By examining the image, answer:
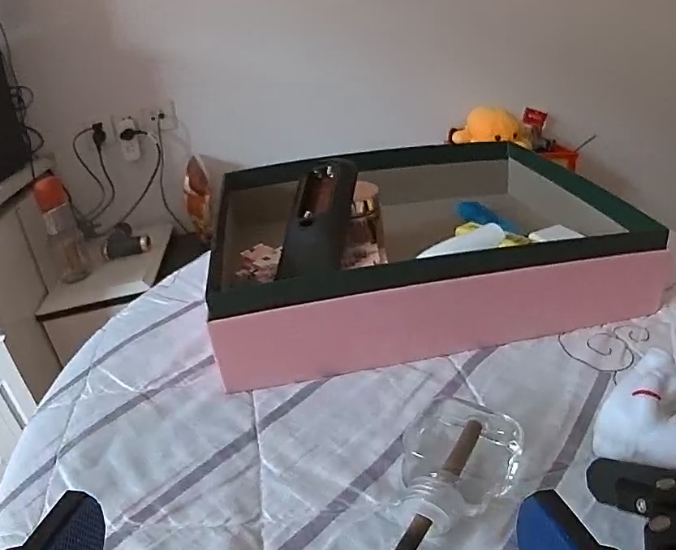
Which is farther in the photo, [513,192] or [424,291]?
[513,192]

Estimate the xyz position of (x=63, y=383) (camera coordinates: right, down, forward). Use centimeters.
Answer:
(-17.2, 6.4, 27.5)

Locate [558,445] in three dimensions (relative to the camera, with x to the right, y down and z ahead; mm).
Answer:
(100, 72, 199)

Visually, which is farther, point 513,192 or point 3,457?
point 3,457

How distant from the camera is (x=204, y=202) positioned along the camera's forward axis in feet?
4.057

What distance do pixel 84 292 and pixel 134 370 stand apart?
34.99 inches

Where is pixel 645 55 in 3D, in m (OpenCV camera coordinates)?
(1.034, -0.778, 1.342)

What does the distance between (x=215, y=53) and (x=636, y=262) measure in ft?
3.869

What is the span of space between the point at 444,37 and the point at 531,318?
1218 millimetres

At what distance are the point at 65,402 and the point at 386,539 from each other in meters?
0.202

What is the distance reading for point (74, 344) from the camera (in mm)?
1039

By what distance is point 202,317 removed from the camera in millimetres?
324

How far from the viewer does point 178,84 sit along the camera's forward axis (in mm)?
1193

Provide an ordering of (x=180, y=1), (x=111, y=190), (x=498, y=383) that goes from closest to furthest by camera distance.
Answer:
1. (x=498, y=383)
2. (x=180, y=1)
3. (x=111, y=190)

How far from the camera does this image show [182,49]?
1158 mm

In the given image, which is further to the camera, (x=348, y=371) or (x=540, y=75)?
(x=540, y=75)

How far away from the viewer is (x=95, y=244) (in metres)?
1.234

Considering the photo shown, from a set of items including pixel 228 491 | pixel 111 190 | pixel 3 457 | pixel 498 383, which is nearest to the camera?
pixel 228 491

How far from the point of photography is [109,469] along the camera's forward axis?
20.4cm

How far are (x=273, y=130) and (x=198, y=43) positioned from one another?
312 mm

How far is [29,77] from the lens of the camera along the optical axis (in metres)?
1.090

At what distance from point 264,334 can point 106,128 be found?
1.196m

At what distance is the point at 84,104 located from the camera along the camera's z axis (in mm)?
1160
